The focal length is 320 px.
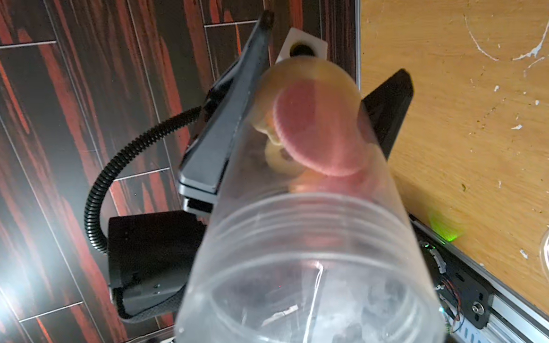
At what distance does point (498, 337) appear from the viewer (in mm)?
397

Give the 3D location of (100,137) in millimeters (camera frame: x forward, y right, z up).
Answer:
(581, -306, 57)

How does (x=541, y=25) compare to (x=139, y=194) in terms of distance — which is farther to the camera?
(x=139, y=194)

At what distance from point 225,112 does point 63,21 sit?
51.8 centimetres

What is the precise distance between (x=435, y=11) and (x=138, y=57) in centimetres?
46.6

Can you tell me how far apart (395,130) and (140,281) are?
18.1 cm

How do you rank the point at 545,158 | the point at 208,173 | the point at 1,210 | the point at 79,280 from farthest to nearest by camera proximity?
the point at 79,280
the point at 1,210
the point at 545,158
the point at 208,173

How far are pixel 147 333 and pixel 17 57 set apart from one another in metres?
0.581

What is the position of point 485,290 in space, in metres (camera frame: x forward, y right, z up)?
(0.396, 0.274, -0.144)

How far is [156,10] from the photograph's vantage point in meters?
0.540

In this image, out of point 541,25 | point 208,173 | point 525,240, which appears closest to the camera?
point 208,173

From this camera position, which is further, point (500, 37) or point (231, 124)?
point (500, 37)

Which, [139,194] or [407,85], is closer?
[407,85]

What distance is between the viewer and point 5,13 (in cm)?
48.8

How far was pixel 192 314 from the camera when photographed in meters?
0.076

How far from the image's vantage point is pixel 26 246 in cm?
60.9

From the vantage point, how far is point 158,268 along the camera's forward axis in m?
0.215

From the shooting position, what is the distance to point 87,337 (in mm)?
712

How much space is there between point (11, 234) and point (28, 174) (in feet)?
0.375

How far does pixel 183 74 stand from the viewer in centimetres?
58.5

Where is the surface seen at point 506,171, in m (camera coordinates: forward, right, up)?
(0.344, 0.264, -0.001)

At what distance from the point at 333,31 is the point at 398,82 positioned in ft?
1.818

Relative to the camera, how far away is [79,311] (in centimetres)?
68.5
